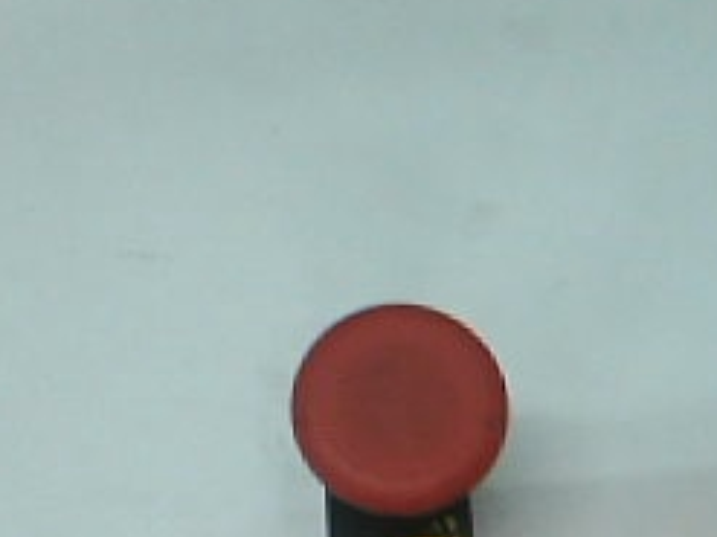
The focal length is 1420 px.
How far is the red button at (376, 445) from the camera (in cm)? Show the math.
Physical size ≈ 3.6 cm
Edge pixels: (297, 445), (503, 445)
Size in the image = 503 - 297 = 206 px
Depth = focal length * physical size / size in the image = 1420 * 3.6 / 206 = 24.8 cm
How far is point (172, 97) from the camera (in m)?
0.349
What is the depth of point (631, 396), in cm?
33.9
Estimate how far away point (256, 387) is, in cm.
32.9
